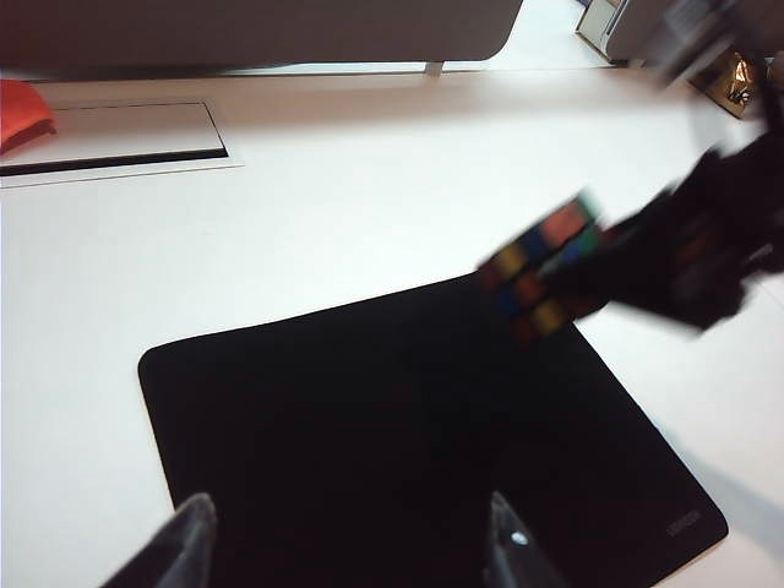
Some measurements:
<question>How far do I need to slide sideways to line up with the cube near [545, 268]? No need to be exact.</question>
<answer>Looks like 0.09 metres right.</answer>
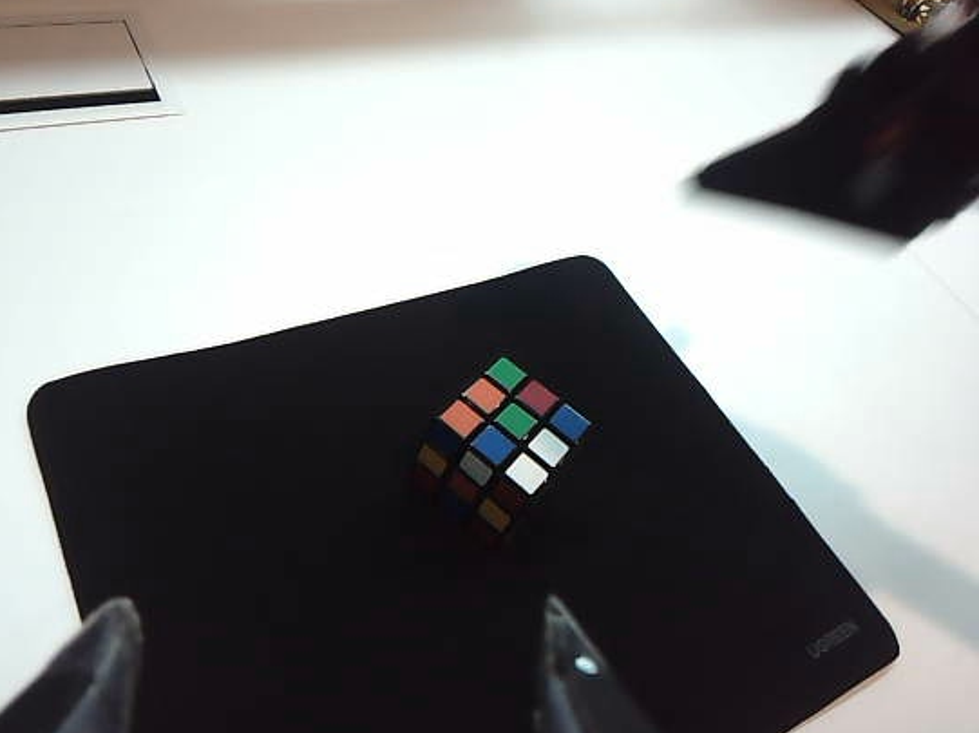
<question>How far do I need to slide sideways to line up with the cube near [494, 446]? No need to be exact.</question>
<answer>Looks like 0.04 metres right.</answer>
